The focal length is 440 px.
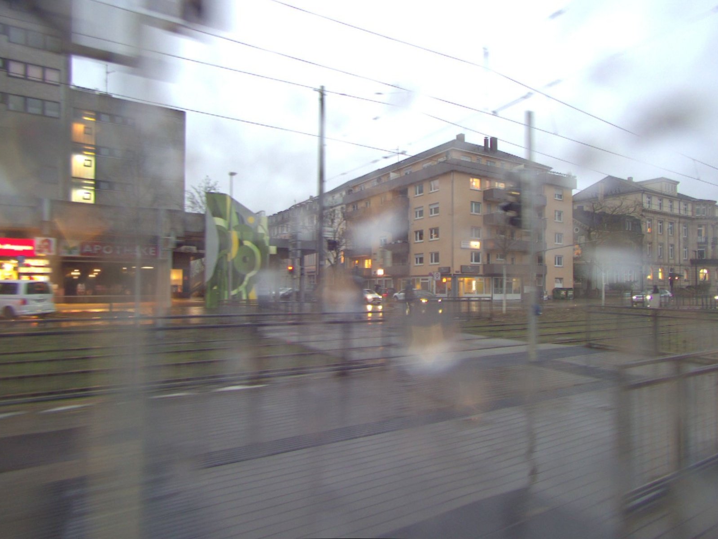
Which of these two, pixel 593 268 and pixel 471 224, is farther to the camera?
pixel 593 268

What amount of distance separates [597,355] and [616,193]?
76.6 m

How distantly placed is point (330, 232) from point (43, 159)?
115ft

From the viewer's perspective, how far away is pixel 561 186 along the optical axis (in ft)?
190

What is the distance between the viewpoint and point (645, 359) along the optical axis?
8.33m

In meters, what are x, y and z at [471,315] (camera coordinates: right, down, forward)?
(4.83, 1.89, 18.96)

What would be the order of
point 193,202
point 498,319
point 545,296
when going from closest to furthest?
point 498,319 < point 193,202 < point 545,296

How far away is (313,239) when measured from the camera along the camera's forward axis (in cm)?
1551

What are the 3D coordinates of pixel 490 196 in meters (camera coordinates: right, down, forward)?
(15.50, -8.23, 52.34)

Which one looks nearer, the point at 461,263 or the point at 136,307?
the point at 136,307

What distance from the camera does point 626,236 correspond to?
66085 mm

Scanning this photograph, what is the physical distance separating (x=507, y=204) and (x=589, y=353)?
333cm

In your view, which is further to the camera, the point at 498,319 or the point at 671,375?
the point at 498,319

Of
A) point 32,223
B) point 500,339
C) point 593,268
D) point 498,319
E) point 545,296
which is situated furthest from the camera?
point 593,268

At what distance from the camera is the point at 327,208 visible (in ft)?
50.9

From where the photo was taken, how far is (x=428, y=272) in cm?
4922

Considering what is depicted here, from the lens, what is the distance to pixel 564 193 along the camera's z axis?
58.1m

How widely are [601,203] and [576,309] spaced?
59785 millimetres

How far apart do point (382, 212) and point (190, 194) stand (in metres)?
28.3

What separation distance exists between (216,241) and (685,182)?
30.3 metres

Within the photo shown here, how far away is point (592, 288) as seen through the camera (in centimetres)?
6332

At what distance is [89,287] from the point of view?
113 ft

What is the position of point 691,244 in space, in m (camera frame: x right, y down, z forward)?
(5.16, -0.37, 6.90)
